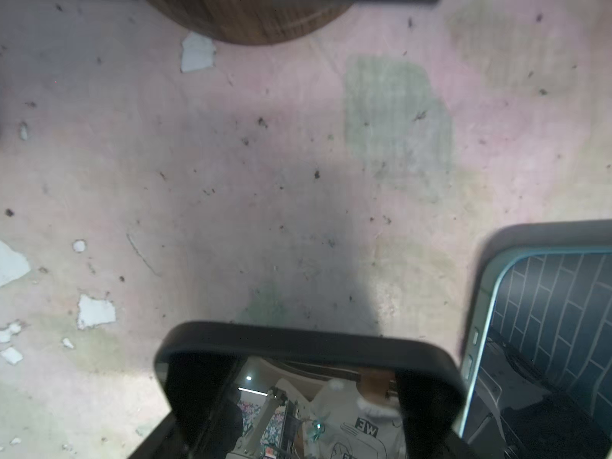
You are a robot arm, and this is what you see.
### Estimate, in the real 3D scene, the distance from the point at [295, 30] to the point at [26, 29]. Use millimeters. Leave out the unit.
73

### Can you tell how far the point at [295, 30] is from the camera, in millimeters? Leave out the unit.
70

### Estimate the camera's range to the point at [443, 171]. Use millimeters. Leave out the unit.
87

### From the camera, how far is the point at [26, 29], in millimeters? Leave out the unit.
72

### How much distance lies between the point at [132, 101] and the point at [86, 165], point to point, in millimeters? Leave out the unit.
25

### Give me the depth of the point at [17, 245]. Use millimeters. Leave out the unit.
86

